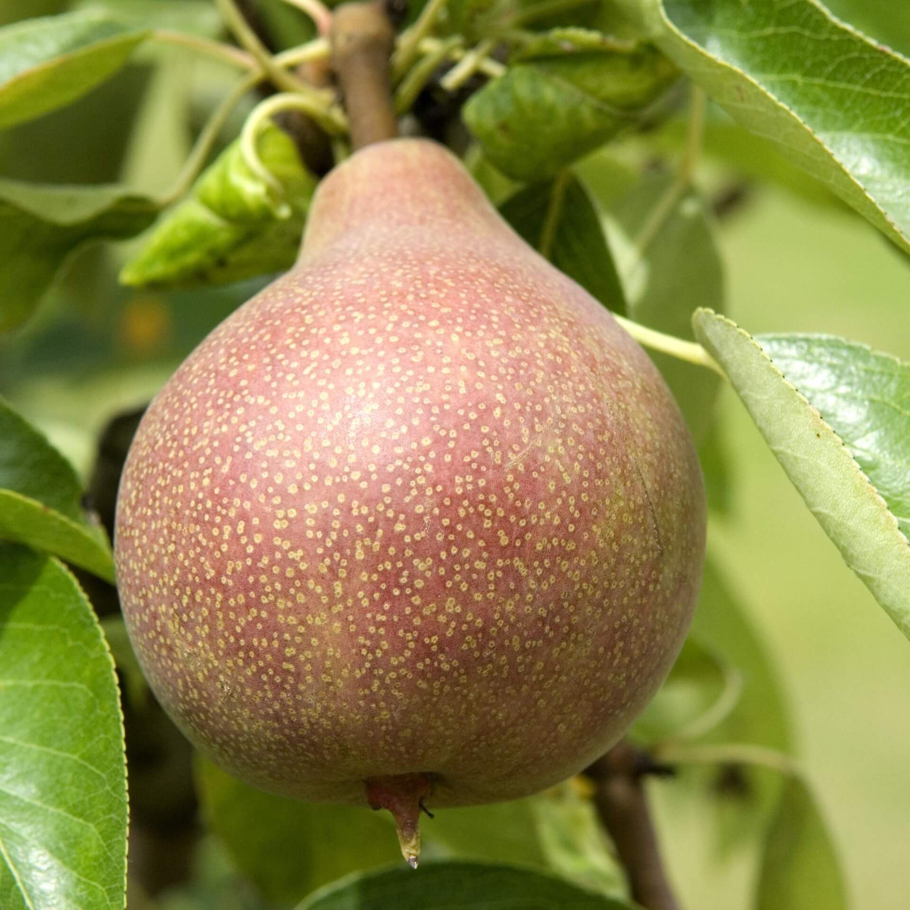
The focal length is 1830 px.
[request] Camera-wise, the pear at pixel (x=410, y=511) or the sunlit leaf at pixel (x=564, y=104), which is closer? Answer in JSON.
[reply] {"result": "pear"}
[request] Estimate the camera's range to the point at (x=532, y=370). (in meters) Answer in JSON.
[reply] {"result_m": 0.21}
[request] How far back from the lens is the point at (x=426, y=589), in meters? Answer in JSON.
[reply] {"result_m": 0.21}
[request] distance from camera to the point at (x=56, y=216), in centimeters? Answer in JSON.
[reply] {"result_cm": 28}
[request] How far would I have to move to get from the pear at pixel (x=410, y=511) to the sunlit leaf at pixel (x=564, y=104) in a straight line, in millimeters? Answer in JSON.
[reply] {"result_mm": 79}
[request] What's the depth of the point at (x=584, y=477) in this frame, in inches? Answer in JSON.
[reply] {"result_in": 8}
